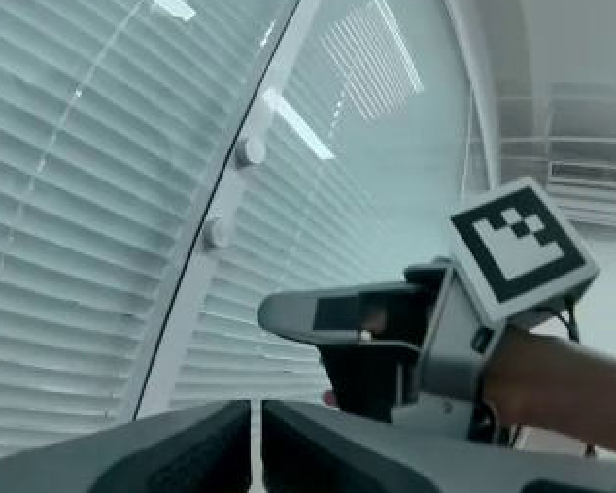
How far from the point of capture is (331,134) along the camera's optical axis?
1.732 feet

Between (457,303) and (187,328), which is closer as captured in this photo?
(457,303)

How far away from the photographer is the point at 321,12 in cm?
47.5

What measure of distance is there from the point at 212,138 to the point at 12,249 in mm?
241

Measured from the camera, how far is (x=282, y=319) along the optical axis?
0.600 ft

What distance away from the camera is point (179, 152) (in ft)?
0.96

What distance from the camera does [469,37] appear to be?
1669 millimetres

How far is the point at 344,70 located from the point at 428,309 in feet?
1.81

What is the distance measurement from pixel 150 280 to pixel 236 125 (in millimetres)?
216

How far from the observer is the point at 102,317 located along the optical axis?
24.2cm

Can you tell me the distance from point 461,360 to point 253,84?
1.253ft

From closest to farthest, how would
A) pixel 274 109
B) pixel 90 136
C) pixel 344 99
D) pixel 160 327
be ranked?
1. pixel 90 136
2. pixel 160 327
3. pixel 274 109
4. pixel 344 99

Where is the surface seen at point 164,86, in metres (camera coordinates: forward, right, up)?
(0.267, -0.148, 0.175)

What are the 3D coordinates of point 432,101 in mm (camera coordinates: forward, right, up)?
(1042, 484, 543)

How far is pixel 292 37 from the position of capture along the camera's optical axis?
401mm

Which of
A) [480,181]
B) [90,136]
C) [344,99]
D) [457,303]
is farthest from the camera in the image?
[480,181]

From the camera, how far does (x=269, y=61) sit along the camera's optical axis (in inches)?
14.67

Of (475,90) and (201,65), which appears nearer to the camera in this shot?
(201,65)

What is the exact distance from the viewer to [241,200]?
0.37m

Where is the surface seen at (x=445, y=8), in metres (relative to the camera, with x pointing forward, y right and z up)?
(1.257, 0.763, 1.220)

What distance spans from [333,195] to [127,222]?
0.38m

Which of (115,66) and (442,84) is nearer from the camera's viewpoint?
(115,66)

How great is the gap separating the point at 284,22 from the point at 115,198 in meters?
0.37
